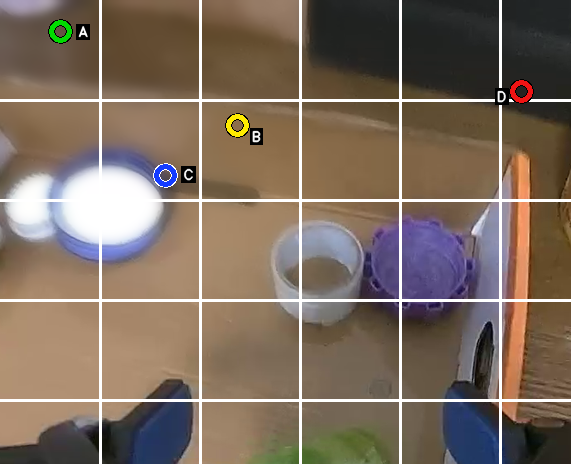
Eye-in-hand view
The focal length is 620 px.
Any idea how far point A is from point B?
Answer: About 26.6 cm apart.
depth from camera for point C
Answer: It's 35.6 cm away.
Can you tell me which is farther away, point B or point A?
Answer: Point A is the farther one.
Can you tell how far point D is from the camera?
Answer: 38.1 cm.
